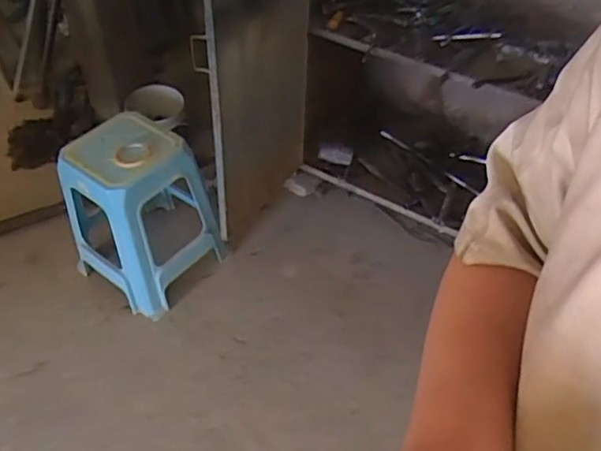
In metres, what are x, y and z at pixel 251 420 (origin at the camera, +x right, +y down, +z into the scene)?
(-0.132, 0.530, 1.649)

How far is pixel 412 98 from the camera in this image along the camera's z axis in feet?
7.58

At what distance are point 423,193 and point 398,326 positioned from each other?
1.574 ft

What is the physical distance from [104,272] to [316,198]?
2.524ft

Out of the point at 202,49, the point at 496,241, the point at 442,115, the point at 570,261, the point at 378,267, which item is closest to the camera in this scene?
the point at 570,261

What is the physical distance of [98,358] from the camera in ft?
5.84

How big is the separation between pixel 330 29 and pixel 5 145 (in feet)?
4.91

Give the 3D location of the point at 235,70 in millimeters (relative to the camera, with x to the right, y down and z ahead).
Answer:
(-171, -407, 1597)

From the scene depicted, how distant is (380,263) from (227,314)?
0.53 meters

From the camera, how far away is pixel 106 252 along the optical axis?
6.580 ft

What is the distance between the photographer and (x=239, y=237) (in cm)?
199.3

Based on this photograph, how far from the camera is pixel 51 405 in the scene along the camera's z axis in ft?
5.50

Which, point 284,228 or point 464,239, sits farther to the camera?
point 284,228

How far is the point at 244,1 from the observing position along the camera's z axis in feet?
4.91

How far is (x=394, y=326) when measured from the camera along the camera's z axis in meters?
1.84

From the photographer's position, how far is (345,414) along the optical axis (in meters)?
1.66

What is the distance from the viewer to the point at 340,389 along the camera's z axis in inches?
67.31

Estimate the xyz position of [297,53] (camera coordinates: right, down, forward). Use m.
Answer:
(-0.009, -0.571, 2.016)

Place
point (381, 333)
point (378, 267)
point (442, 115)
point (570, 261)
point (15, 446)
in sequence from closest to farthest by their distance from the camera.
point (570, 261) < point (15, 446) < point (381, 333) < point (378, 267) < point (442, 115)

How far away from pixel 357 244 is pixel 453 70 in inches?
26.69

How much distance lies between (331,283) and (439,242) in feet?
1.29

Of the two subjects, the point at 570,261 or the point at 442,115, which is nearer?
the point at 570,261

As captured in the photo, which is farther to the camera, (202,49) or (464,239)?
(202,49)
